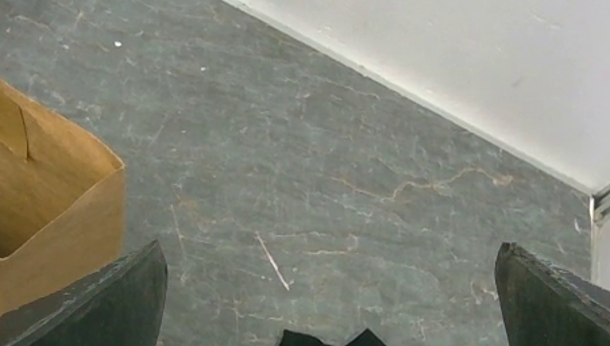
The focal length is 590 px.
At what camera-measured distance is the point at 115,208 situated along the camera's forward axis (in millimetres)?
260

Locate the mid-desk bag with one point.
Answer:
(58, 199)

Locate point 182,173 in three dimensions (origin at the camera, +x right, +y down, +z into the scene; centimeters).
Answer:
(-12.6, 0.1, 61.2)

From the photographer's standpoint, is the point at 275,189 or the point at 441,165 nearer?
the point at 275,189

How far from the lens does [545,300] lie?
111 millimetres

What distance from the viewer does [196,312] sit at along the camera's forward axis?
53.5 cm

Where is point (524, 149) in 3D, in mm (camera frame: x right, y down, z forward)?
(304, -33, 794)

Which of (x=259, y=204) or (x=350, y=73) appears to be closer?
(x=259, y=204)

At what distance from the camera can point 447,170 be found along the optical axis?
28.79 inches

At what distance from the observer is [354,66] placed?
0.78 m

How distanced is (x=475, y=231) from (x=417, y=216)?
78 millimetres

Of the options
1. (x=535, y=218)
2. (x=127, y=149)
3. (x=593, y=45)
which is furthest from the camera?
(x=535, y=218)

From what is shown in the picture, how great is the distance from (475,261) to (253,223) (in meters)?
0.26

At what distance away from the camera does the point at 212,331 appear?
530 mm

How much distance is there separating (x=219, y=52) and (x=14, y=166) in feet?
1.48

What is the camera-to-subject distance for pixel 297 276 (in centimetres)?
58.7

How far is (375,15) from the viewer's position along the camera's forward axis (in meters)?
0.75

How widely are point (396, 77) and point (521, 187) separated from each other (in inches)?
8.74
